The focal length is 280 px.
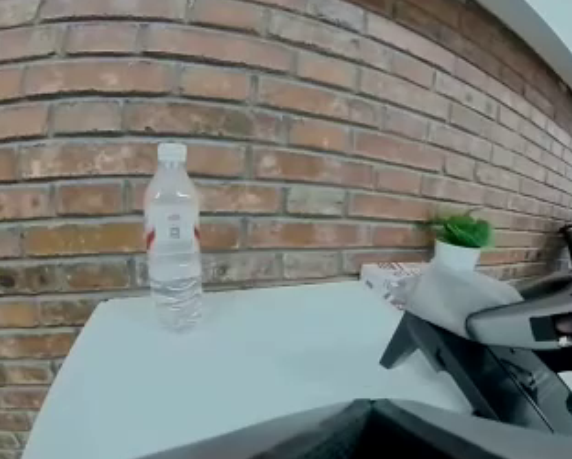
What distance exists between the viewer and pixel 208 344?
33.3 centimetres

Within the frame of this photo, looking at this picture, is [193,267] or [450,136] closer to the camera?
[193,267]

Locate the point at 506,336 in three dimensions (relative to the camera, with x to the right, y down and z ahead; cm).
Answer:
(15.8, 7.7, 14.9)

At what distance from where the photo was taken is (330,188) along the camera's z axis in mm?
510

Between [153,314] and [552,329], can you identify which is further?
[153,314]

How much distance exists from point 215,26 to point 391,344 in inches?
20.40

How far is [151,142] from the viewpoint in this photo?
1.383 feet

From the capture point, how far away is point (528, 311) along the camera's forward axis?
0.13m

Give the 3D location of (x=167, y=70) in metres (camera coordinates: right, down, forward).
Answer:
(-0.187, -0.238, 0.406)

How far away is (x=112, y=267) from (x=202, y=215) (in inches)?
6.58

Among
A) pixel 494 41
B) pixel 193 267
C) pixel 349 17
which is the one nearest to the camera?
pixel 193 267

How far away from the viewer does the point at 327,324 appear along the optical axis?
0.39m

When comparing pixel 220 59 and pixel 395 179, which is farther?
pixel 395 179

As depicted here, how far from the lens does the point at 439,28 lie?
49.5 centimetres

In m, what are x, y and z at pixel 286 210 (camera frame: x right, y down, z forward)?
(0.001, -0.034, 0.496)

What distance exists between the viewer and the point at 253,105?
44.9 centimetres

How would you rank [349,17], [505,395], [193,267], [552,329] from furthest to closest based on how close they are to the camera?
[349,17] > [193,267] > [505,395] > [552,329]

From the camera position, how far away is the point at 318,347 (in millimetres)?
327

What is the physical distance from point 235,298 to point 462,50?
73.3 cm

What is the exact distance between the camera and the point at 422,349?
0.22 m

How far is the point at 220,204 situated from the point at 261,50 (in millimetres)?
258

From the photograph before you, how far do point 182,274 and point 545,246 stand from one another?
1.22 metres

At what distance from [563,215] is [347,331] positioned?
116.8 cm
